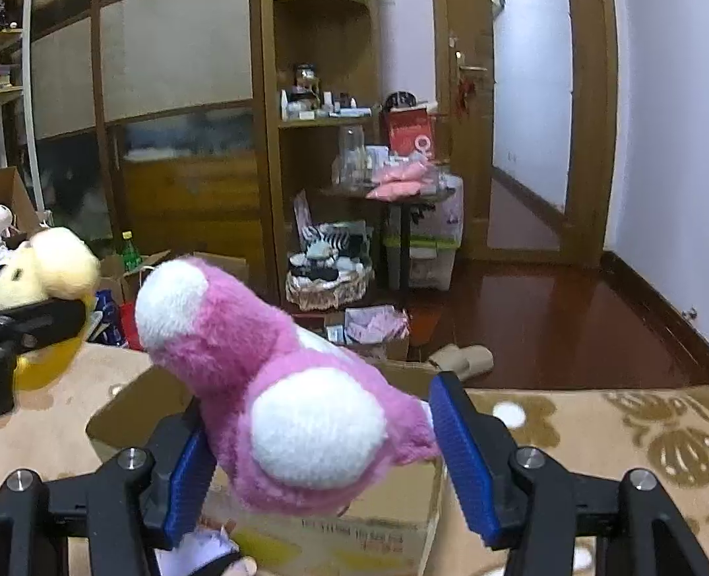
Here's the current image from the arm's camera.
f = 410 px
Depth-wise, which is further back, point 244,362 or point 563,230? point 563,230
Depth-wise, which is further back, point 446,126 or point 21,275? point 446,126
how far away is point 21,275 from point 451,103 1.81 meters
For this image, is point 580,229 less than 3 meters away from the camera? yes
